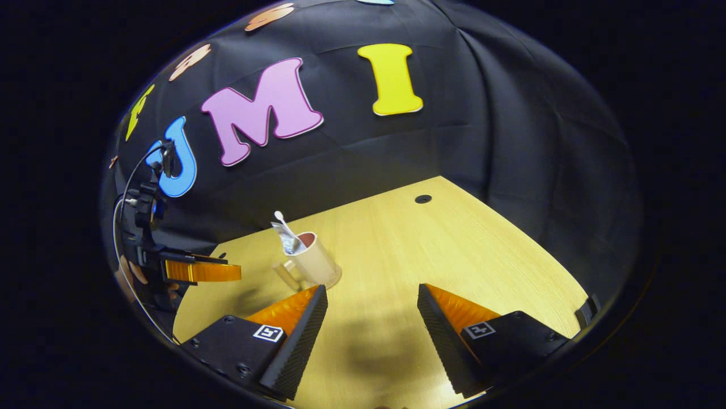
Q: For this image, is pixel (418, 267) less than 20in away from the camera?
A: yes
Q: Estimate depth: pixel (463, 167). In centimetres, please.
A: 55.0
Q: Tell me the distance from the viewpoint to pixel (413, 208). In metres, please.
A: 0.490
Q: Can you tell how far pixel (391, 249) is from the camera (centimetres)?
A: 37.1
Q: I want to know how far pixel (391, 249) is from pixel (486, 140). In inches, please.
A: 19.4
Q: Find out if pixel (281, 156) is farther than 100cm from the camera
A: no
